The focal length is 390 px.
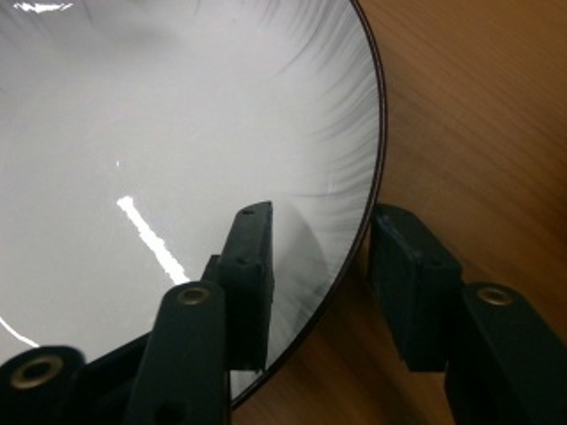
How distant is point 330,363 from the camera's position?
0.11m

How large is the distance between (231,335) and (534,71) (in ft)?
0.42

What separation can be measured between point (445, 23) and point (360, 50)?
0.197ft

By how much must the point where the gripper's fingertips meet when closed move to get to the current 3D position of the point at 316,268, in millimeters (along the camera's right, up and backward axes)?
(-2, -8, 11)

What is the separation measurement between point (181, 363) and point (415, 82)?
11.9cm

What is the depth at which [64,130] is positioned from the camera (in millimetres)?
152

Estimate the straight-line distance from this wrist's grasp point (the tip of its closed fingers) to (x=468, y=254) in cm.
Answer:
4.5

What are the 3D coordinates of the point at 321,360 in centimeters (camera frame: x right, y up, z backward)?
(1.1, -4.4, -11.4)

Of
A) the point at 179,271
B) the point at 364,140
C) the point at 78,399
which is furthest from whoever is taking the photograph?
the point at 179,271

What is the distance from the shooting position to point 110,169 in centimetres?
14.4

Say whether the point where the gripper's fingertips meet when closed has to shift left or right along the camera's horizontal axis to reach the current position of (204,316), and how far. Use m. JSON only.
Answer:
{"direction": "left", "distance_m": 0.023}

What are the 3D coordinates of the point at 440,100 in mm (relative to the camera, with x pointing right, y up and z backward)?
(53, 38, -128)

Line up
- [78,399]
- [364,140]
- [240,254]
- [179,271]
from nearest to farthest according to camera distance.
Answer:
[78,399] < [240,254] < [364,140] < [179,271]

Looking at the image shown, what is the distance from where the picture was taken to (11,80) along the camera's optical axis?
0.16 m

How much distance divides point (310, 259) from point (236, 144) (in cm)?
4.8

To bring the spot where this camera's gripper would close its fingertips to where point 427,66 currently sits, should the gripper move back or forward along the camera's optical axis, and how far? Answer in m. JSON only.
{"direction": "forward", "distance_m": 0.020}

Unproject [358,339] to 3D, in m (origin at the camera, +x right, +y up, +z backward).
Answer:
(0.022, -0.038, -0.114)

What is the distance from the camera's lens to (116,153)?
14.5 centimetres

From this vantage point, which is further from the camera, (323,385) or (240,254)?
(323,385)

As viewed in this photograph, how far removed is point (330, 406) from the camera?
0.11 metres

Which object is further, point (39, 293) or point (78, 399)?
point (39, 293)

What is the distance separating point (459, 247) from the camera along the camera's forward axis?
115mm

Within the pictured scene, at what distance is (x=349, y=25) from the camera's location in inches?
3.93

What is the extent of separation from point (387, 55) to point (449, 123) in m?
0.03

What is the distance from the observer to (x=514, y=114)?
12.2 centimetres

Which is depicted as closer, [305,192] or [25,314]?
[305,192]

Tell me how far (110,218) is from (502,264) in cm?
13.0
